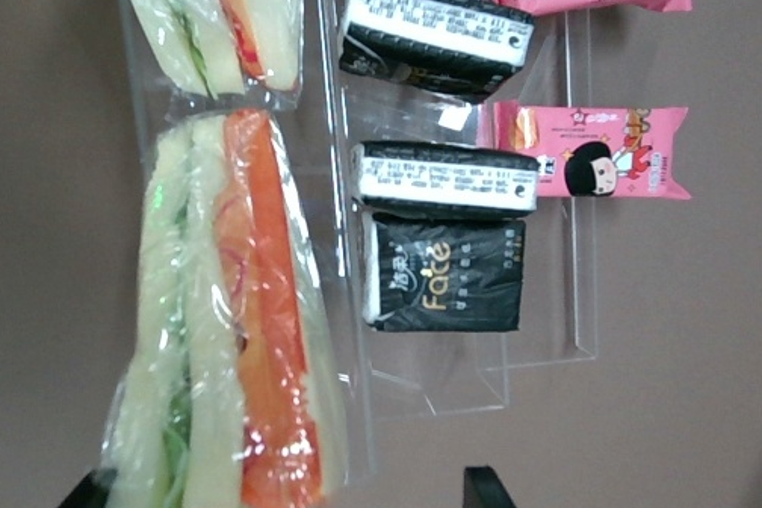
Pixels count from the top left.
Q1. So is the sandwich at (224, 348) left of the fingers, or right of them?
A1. Left

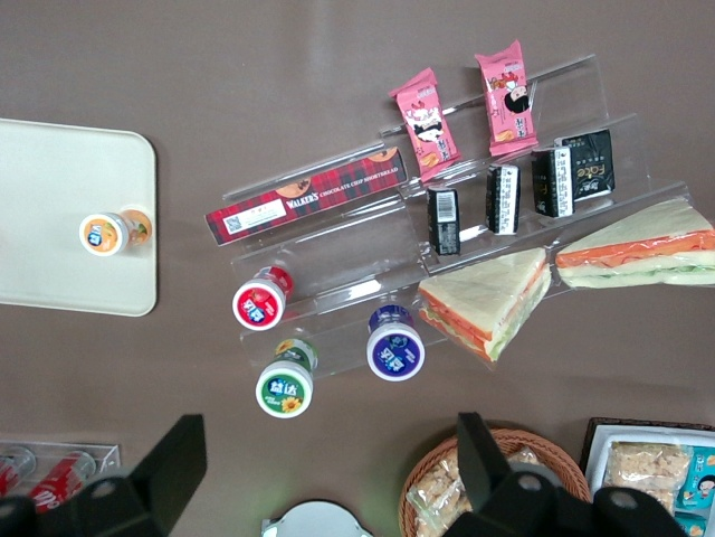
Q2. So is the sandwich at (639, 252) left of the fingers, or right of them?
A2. Right

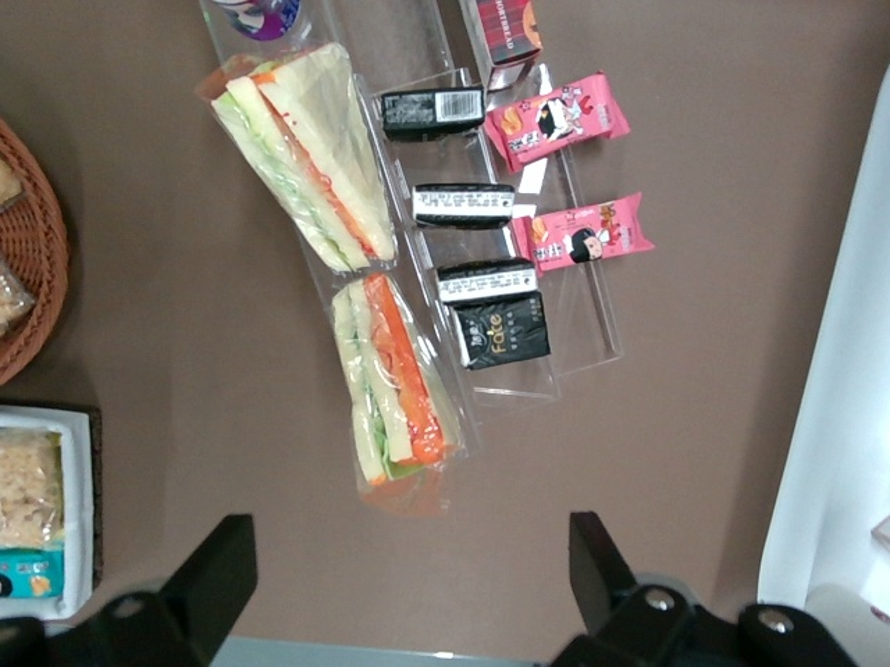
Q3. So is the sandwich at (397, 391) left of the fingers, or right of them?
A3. Left

